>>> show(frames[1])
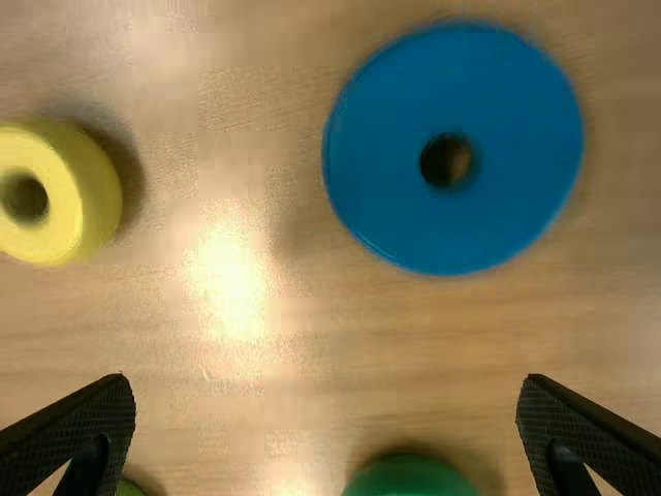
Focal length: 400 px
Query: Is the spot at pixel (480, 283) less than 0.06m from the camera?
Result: No
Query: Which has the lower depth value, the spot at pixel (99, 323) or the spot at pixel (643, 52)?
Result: The spot at pixel (643, 52)
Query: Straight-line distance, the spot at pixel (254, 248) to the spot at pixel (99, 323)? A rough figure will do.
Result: Around 0.08m
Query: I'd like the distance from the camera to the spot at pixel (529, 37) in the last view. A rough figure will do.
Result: Around 0.11m
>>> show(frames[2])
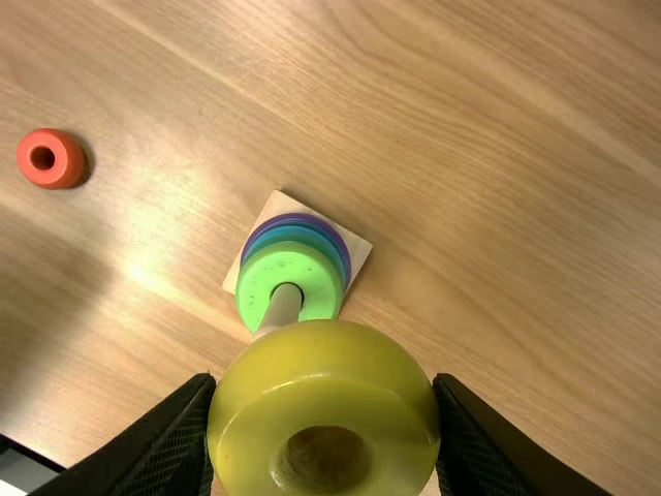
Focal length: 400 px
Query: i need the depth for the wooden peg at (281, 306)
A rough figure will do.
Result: Around 0.17m
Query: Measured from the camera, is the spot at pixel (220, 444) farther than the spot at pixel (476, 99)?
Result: No
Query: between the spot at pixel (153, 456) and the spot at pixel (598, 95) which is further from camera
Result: The spot at pixel (598, 95)
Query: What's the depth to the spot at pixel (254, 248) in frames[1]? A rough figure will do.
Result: Around 0.14m
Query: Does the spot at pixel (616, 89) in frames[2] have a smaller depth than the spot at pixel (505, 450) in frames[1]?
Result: No
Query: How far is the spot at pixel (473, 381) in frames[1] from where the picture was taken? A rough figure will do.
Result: Around 0.14m
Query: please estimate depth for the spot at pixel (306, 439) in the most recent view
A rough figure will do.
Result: Around 0.09m
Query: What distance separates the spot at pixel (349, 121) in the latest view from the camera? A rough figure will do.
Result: Around 0.30m
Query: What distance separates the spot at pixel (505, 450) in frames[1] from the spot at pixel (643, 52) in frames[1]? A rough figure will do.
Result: Around 0.14m
